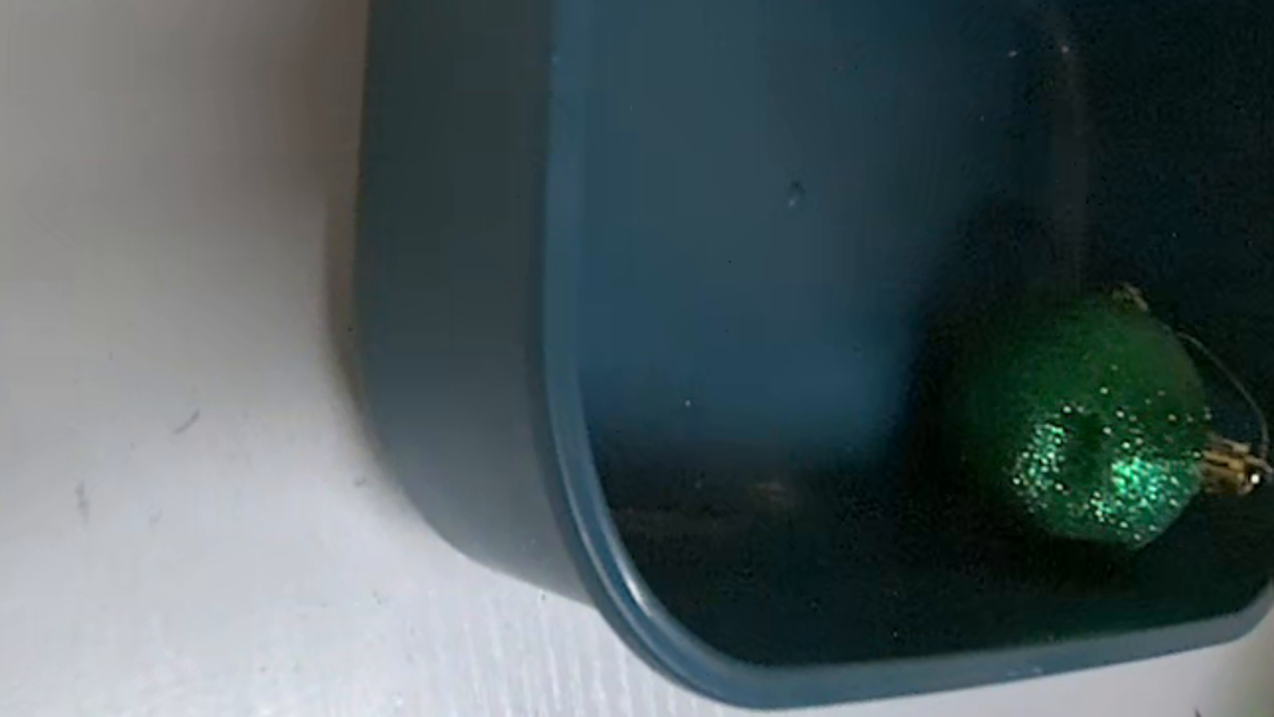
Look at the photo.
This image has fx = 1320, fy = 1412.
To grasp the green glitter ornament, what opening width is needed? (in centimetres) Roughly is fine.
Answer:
5cm
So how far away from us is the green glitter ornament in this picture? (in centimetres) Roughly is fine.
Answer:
28cm
